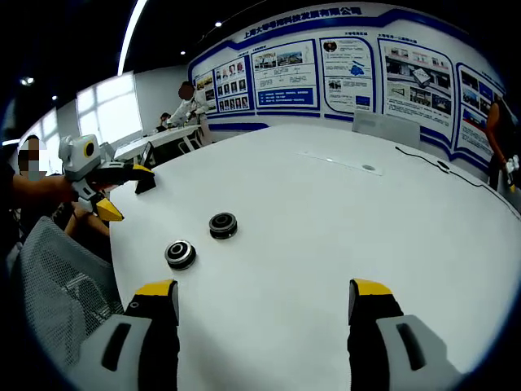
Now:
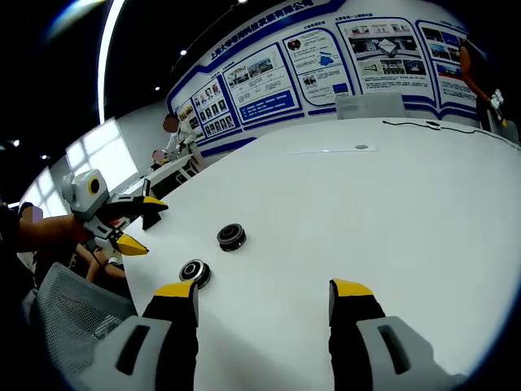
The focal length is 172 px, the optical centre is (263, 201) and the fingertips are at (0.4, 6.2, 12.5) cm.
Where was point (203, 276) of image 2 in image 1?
[189, 258]
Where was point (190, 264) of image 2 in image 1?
[178, 244]
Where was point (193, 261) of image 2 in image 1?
[180, 241]
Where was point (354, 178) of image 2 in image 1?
[354, 198]
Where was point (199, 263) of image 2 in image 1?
[186, 245]
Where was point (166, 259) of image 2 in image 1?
[153, 230]
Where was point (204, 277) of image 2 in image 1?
[190, 259]
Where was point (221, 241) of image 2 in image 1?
[213, 228]
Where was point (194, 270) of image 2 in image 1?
[181, 251]
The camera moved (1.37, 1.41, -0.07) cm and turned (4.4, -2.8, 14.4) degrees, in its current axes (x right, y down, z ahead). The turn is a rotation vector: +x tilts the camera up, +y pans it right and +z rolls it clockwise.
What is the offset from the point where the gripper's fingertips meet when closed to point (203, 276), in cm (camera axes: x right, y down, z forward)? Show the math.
Same point in image 1: (189, 258)
Lens distortion: large, but it mostly cancels out here
Corrected for the turn = (189, 258) rotated by (-4.4, 2.8, -14.4) degrees = (215, 288)
Parallax in x = 215 − 203 = 12 px
Pixels from centre = 215 − 263 = -48 px
Depth = (focal length × move right − pixels from centre × move ahead) / parallax = (172 × 1.37 − (-48) × (-0.07)) / 12 = (235.64 − 3.36) / 12 = 232.28 / 12 = 19.4 cm
Right of the camera ≈ -7.6 cm
Down from the camera ≈ 9.4 cm
Offset = (right, down, depth) − fingertips = (-7.6, 9.4, 19.4) − (0.4, 6.2, 12.5) = (-8.0, 3.2, 6.9) cm
Between the fingers? no
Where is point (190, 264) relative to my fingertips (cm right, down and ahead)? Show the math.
Same point in image 1: (178, 244)
Lens distortion: large, but it mostly cancels out here
Corrected for the turn = (178, 244) rotated by (-4.4, 2.8, -14.4) degrees = (201, 276)
Parallax in y = 276 − 264 = 12 px
Pixels from centre = 276 − 201 = 75 px
Depth = (focal length × move down − pixels from centre × move ahead) / parallax = (172 × 1.41 − 75 × (-0.07)) / 12 = (242.52 − (-5.25)) / 12 = 247.77 / 12 = 20.6 cm
Right of the camera ≈ -9.8 cm
Down from the camera ≈ 8.5 cm
Offset = (right, down, depth) − fingertips = (-9.8, 8.5, 20.6) − (0.4, 6.2, 12.5) = (-10.2, 2.3, 8.1) cm
Between the fingers? no
